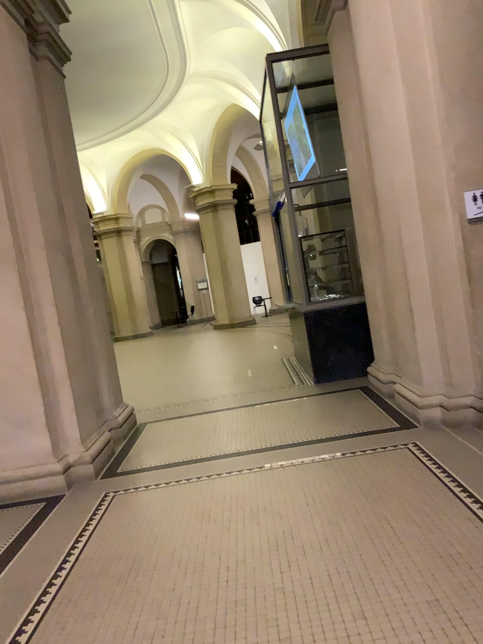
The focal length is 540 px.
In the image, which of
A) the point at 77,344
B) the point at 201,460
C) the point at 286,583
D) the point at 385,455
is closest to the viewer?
the point at 286,583

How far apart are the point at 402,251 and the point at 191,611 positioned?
3218 millimetres

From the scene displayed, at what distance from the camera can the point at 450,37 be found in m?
4.07

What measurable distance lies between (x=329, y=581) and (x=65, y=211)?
3.91m

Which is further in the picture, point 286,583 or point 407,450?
point 407,450

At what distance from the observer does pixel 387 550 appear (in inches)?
103

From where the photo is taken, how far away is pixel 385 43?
434 cm

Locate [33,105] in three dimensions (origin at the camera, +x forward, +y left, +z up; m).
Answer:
(4.73, 1.83, 1.85)

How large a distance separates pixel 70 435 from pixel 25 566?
4.91 feet

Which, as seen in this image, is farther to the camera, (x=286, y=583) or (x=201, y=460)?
(x=201, y=460)

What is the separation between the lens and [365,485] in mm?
3422

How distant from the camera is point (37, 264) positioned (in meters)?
4.35

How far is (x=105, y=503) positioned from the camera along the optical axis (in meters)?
3.83

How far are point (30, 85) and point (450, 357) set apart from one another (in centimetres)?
429

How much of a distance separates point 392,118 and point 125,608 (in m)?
3.94

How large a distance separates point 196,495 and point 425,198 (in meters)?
2.89

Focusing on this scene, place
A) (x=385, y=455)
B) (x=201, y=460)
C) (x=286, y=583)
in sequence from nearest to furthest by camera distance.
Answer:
(x=286, y=583) → (x=385, y=455) → (x=201, y=460)

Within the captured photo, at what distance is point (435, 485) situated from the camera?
3.26 m

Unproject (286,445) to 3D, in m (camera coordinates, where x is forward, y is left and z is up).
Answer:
(4.47, -0.39, -1.09)

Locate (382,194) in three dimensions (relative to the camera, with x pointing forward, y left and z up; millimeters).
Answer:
(4652, -1232, 1052)

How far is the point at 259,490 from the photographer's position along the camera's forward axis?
11.9ft

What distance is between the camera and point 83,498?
3996mm
